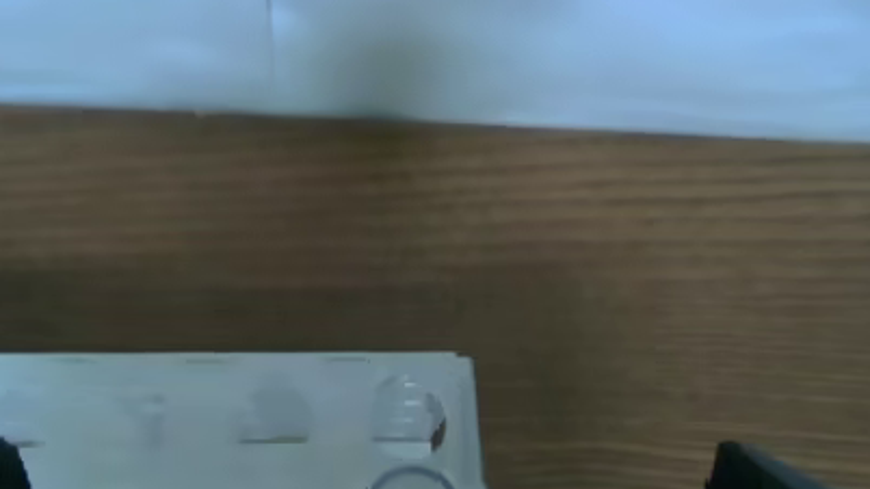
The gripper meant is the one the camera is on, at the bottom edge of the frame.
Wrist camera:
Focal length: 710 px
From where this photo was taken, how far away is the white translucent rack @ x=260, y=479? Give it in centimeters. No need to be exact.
Roughly 15 centimetres from the viewpoint.
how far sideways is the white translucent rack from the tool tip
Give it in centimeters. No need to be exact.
That's 3 centimetres to the left.
